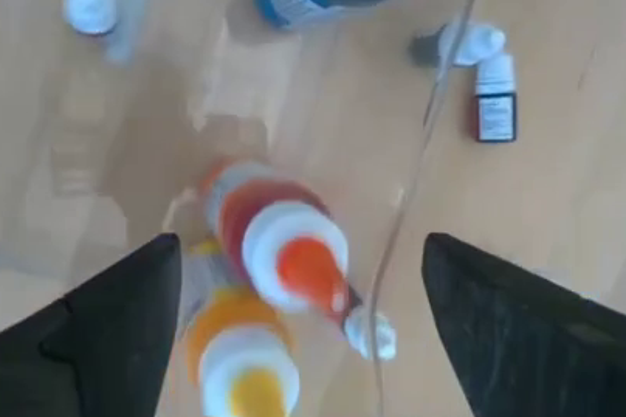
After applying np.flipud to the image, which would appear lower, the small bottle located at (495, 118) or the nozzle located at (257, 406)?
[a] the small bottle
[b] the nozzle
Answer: [a] the small bottle
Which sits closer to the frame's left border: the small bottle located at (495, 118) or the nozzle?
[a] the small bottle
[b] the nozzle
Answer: [b] the nozzle
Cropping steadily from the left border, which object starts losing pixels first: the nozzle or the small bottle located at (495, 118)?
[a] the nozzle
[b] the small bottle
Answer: [a] the nozzle
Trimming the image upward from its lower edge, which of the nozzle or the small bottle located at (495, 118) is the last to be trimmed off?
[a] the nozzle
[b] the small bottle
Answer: [b] the small bottle
